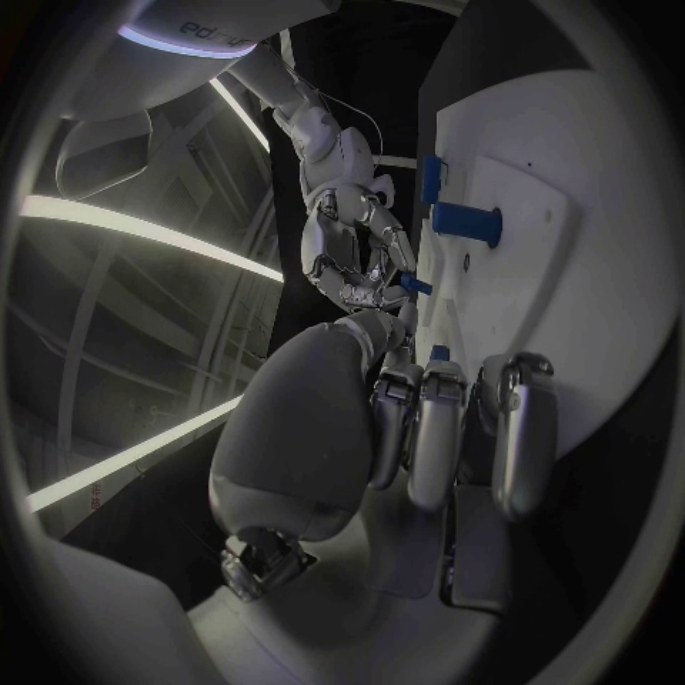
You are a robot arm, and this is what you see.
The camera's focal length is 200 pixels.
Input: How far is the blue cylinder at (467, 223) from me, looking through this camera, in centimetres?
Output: It's 9.2 cm away.
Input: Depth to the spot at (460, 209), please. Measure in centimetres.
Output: Roughly 9.2 cm from the viewpoint.
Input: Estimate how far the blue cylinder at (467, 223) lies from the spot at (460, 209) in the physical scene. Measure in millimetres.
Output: Approximately 8 mm.
